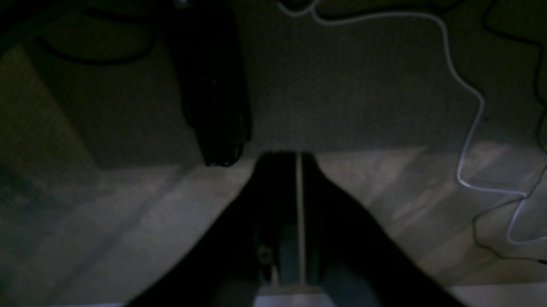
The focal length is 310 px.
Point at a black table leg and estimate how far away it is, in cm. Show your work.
Pixel: (214, 78)
Edge pixels: (180, 85), (243, 69)
Size in pixels = sqrt((243 - 180)**2 + (85 - 69)**2) = 65 px
Real size ~ 11.3 cm
Depth = focal length * real size / size in pixels = 310 * 11.3 / 65 = 53.9 cm
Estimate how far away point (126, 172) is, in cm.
71.6
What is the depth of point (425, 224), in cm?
87.5
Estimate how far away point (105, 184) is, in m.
0.737
